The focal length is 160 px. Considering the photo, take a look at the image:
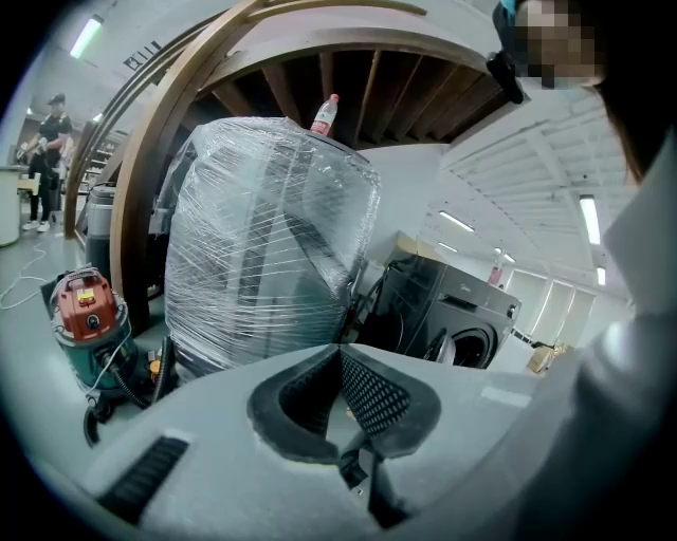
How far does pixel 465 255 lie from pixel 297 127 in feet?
22.08

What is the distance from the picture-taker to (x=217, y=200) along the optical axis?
0.34 metres

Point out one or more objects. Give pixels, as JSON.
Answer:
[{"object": "bottle", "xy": [327, 113]}]

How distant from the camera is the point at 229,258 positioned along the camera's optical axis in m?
0.37

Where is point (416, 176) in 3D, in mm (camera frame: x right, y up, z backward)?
(951, 1112, -1715)

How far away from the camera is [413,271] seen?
26.64 inches

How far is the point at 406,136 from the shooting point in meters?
1.50

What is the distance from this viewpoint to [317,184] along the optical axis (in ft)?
1.26

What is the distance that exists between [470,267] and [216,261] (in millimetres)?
7058

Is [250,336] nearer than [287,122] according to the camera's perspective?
No

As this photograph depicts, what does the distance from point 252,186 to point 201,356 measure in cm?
59.1

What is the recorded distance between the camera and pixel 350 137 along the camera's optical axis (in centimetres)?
132.3

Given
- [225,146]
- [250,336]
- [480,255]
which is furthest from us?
[480,255]

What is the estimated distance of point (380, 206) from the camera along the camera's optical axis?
1.76 meters

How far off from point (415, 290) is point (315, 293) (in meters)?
0.41

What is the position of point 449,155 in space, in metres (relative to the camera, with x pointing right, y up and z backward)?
(1.466, 1.484, -1.629)

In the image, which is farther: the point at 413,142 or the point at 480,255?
the point at 480,255

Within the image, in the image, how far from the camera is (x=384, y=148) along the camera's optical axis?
1.57 meters
